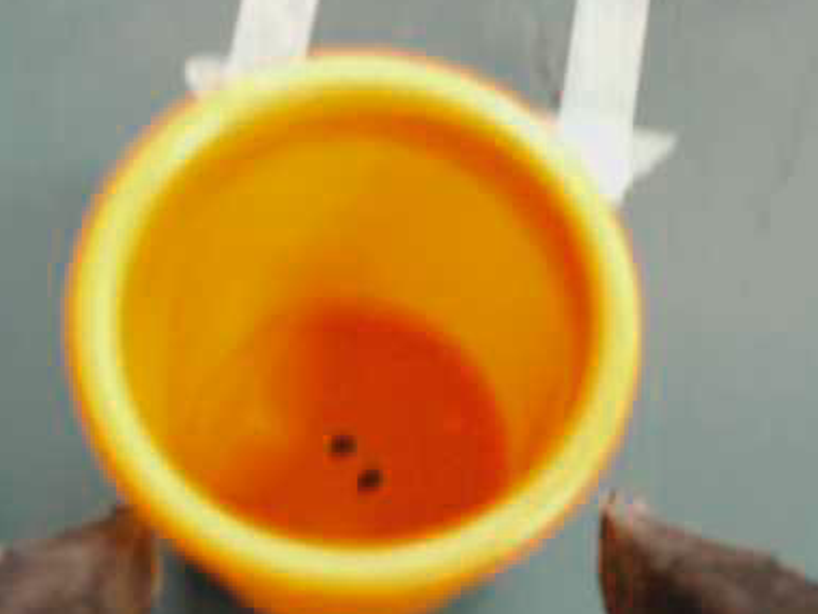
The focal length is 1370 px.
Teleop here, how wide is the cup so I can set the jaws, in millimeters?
61
